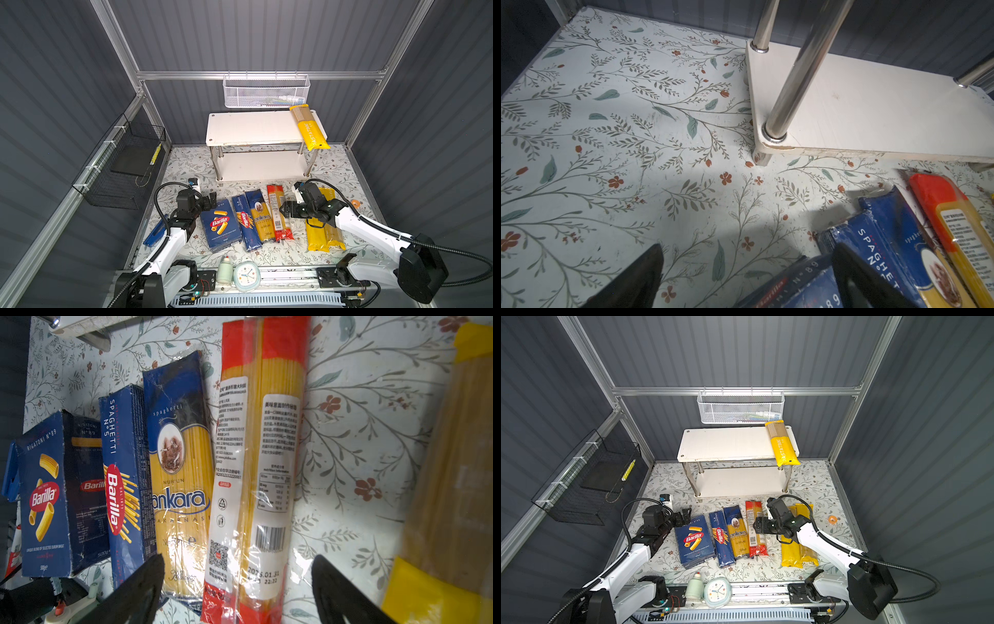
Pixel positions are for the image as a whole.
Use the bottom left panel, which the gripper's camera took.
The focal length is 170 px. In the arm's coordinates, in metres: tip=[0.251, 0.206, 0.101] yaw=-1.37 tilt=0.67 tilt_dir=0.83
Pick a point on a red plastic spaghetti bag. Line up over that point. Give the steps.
Red plastic spaghetti bag: at (256, 475)
Going straight down, the gripper lands at: (264, 533)
Offset right in the image ≈ -0.007 m
Offset up in the image ≈ 0.045 m
Image right, in the arm's axes = (cos(yaw), sin(yaw)) = (cos(-1.37), sin(-1.37)) = (0.199, -0.980)
Image up, in the arm's axes = (-sin(yaw), cos(yaw)) = (0.980, 0.199)
Move = offset right × image right + offset up × image up = -0.007 × (0.199, -0.980) + 0.045 × (0.980, 0.199) = (0.043, 0.016) m
New position = tip + move = (0.251, 0.206) + (0.043, 0.016) = (0.294, 0.222) m
Length of the move = √(0.043² + 0.016²) = 0.046 m
Lined up before moving (within 0.02 m)? 0.046 ≥ 0.02, so no
